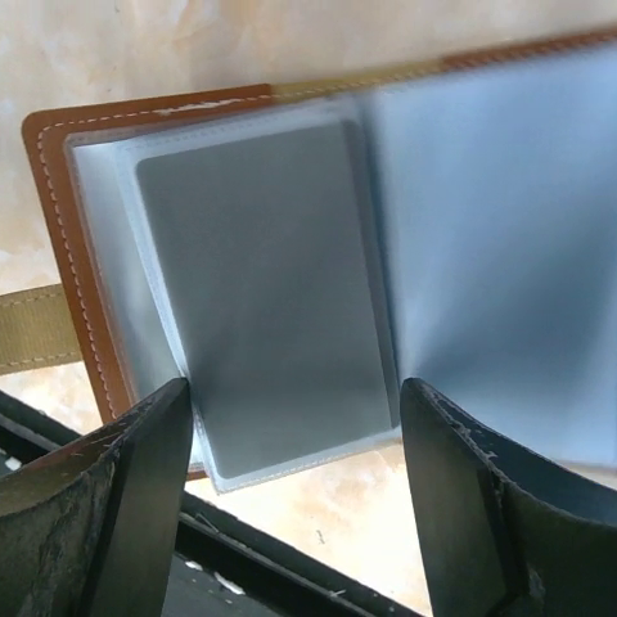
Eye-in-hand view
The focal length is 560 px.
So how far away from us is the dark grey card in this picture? 130 mm.
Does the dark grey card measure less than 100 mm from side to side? Yep.
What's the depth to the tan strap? 133 mm.
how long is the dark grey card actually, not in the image 86 mm.
